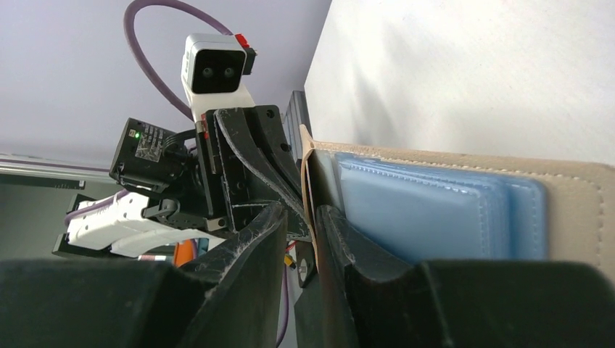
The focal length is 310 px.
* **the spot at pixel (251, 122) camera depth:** 26 centimetres
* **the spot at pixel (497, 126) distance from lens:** 16 centimetres
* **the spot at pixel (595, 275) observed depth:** 3 centimetres
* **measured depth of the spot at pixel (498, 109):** 16 centimetres
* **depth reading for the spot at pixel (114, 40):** 54 centimetres
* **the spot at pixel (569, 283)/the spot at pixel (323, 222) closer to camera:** the spot at pixel (569, 283)
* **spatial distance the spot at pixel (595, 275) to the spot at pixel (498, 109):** 16 centimetres
